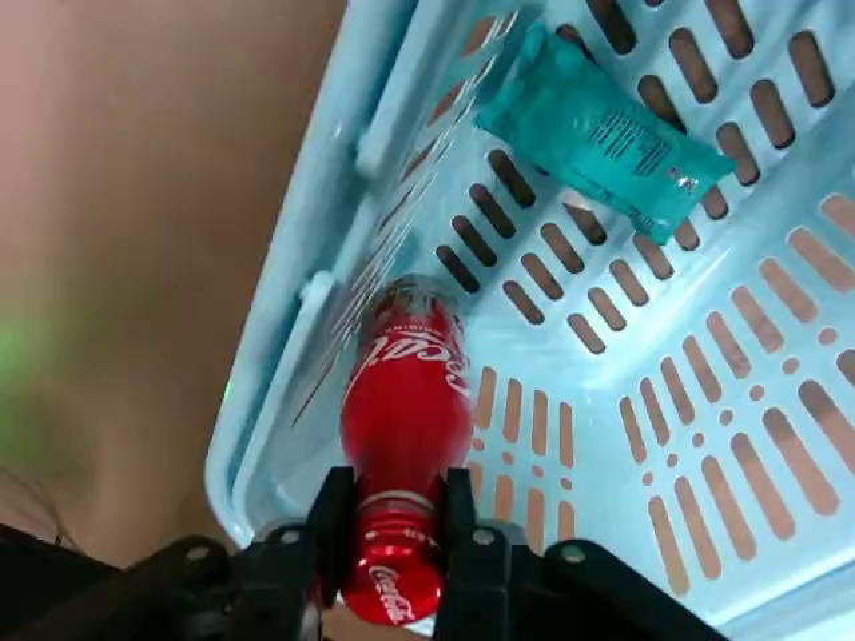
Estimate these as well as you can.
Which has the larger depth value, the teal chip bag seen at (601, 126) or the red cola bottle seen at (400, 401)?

the teal chip bag

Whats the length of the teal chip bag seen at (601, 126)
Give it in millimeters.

115 millimeters

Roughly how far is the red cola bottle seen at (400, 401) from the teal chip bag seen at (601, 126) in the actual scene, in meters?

0.177 meters

